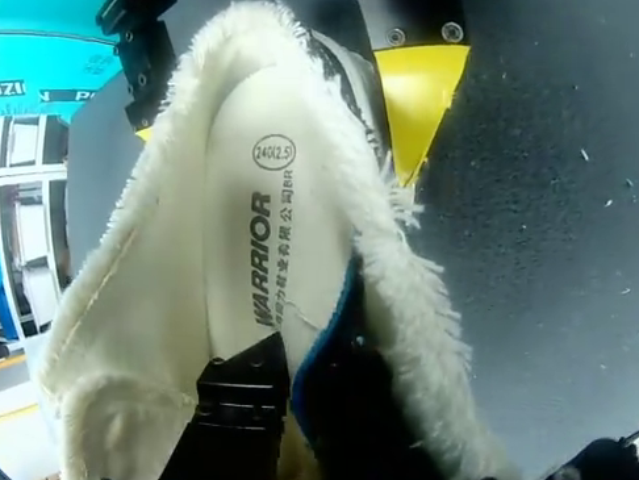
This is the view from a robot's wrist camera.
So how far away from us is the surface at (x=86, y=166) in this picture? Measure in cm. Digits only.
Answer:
24
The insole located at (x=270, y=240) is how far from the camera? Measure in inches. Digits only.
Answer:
3
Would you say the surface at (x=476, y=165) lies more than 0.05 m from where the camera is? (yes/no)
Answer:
yes
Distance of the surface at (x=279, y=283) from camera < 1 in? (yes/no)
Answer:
no
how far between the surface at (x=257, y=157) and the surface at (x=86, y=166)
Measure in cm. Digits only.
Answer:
31
